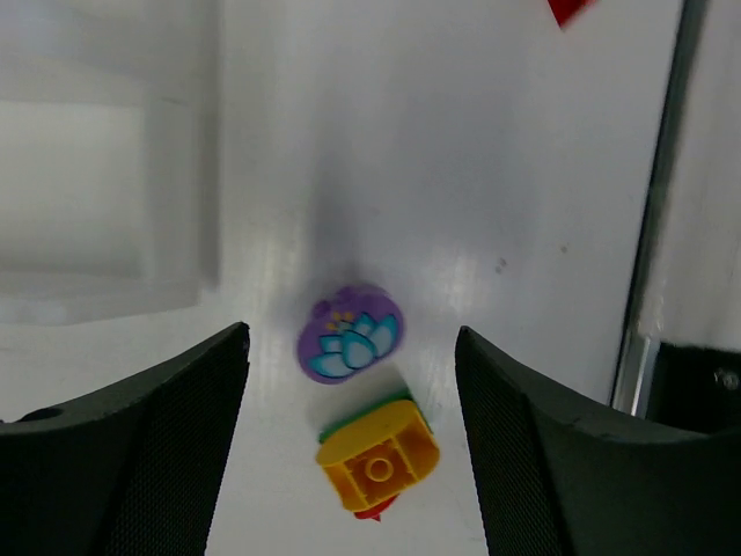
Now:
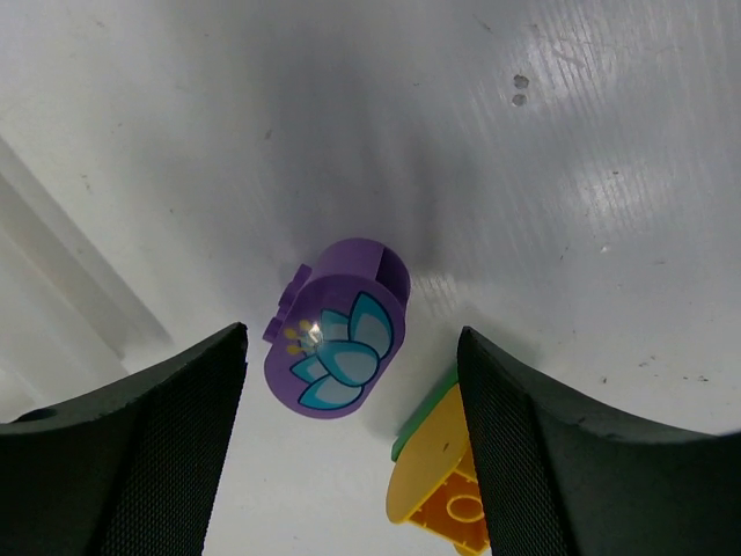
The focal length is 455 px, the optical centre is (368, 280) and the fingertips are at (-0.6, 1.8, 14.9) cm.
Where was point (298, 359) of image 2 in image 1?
[328, 333]
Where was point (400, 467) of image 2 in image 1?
[332, 441]
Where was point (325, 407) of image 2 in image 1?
[321, 373]
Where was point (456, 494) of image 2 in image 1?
[380, 456]
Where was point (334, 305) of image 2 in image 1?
[371, 313]
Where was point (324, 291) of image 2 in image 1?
[371, 302]
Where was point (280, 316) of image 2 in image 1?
[331, 302]
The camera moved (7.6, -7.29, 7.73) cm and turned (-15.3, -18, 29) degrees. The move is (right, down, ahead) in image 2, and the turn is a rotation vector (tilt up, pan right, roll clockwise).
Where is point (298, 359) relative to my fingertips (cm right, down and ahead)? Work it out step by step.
In image 1: (328, 333)
Lens distortion: small
Without the rotation = (328, 333) rotated by (15.3, 18, -29) degrees = (468, 191)
Parallax in x = 468 − 298 = 170 px
Pixels from centre = 468 − 368 = 100 px
Depth = (focal length × move right − pixels from centre × move ahead) ÷ parallax = (455 × 7.6 − 100 × 7.73) ÷ 170 = (3458 − 773) ÷ 170 = 2685 ÷ 170 = 15.8 cm
Right of the camera = (x − centre x) × depth ÷ focal length = (298 − 368) × 15.8 ÷ 455 = -2.4 cm
Down from the camera = (y − centre y) × depth ÷ focal length = (359 − 280) × 15.8 ÷ 455 = 2.7 cm
From the fingertips = (right, down, depth) − fingertips = (-2.4, 2.7, 15.8) − (-0.6, 1.8, 14.9) = (-1.8, 0.9, 0.9) cm
Between the fingers? maybe
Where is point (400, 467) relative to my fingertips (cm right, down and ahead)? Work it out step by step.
In image 1: (332, 441)
Lens distortion: small
Without the rotation = (332, 441) rotated by (15.3, 18, -29) degrees = (523, 283)
Parallax in y = 283 − 467 = -184 px
Pixels from centre = 283 − 280 = 3 px
Depth = (focal length × move down − pixels from centre × move ahead) ÷ parallax = (455 × (-7.29) − 3 × 7.73) ÷ (-184) = (-3316.95 − 23.19) ÷ (-184) = -3340.14 ÷ (-184) = 18.2 cm
Right of the camera = (x − centre x) × depth ÷ focal length = (400 − 368) × 18.2 ÷ 455 = 1.3 cm
Down from the camera = (y − centre y) × depth ÷ focal length = (467 − 280) × 18.2 ÷ 455 = 7.5 cm
From the fingertips = (right, down, depth) − fingertips = (1.3, 7.5, 18.2) − (-0.6, 1.8, 14.9) = (1.9, 5.7, 3.3) cm
Between the fingers? no
